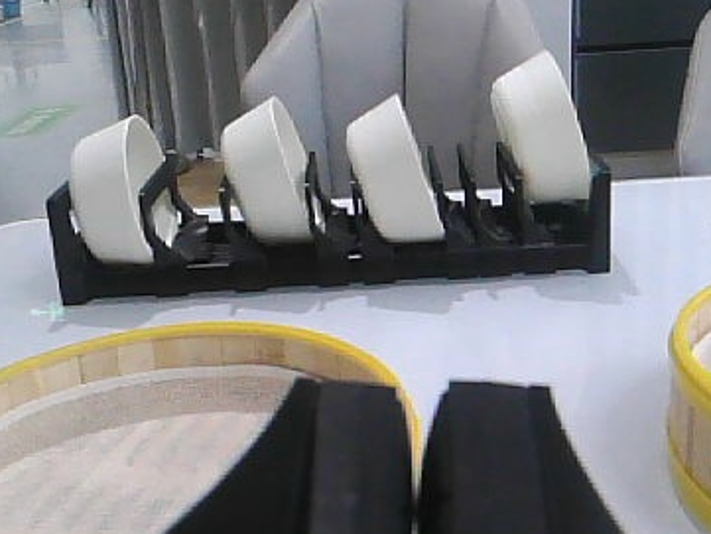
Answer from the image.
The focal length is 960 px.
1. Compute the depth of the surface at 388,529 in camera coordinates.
8.8 centimetres
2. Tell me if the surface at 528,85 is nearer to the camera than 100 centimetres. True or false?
true
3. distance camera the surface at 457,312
65.8 centimetres
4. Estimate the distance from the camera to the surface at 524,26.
145.5 centimetres
